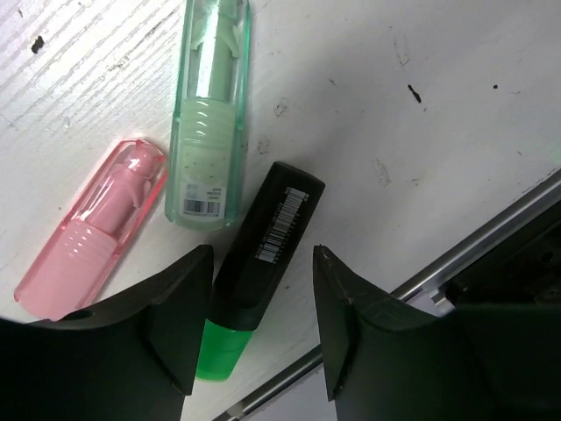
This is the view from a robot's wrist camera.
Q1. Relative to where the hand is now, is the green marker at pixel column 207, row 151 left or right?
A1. left

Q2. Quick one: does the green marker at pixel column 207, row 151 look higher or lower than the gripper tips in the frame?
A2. higher

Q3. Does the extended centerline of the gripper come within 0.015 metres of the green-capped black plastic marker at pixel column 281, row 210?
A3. no

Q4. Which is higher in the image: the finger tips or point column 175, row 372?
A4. the finger tips

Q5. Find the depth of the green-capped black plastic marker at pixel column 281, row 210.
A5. about 0.13 metres

